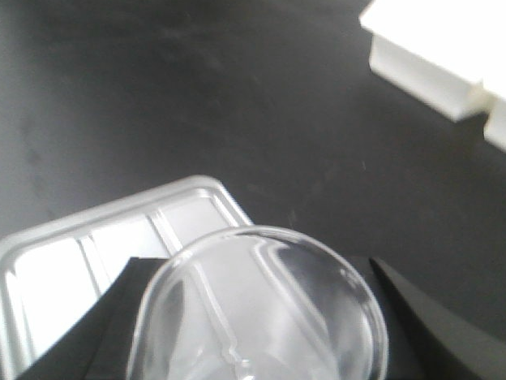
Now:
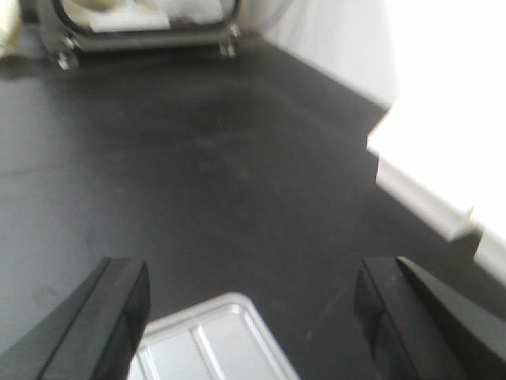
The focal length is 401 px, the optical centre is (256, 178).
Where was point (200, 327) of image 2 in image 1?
[161, 214]
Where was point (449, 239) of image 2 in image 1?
[456, 118]
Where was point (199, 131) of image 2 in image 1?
[163, 23]
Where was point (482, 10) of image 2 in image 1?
out of view
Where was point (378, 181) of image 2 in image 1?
[373, 65]
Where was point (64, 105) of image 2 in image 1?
[4, 0]
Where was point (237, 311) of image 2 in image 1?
[206, 195]
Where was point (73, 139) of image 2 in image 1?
[12, 31]
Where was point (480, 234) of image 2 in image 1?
[492, 109]
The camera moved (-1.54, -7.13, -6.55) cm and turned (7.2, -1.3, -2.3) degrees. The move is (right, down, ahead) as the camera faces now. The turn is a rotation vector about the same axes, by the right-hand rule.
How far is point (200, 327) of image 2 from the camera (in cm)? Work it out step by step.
Match in image 1: (161, 214)
Lens distortion: small
With the camera's turn undone = (161, 214) rotated by (-7.2, 1.3, 2.3) degrees = (166, 262)
Disparity in y = 262 - 327 = -65 px
Pixels from centre = 262 - 178 = 84 px
Depth = (focal length × move down - pixels from centre × move ahead) / disparity = (401 × (-7.13) - 84 × (-6.55)) / (-65) = (-2859.13 - (-550.2)) / (-65) = -2308.93 / (-65) = 35.5 cm
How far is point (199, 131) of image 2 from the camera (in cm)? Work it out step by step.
Match in image 1: (163, 23)
Lens distortion: small
With the camera's turn undone = (163, 23) rotated by (-7.2, 1.3, 2.3) degrees = (181, 76)
Disparity in y = 76 - 131 = -55 px
Pixels from centre = 76 - 178 = -102 px
Depth = (focal length × move down - pixels from centre × move ahead) / disparity = (401 × (-7.13) - (-102) × (-6.55)) / (-55) = (-2859.13 - 668.1) / (-55) = -3527.23 / (-55) = 64.1 cm
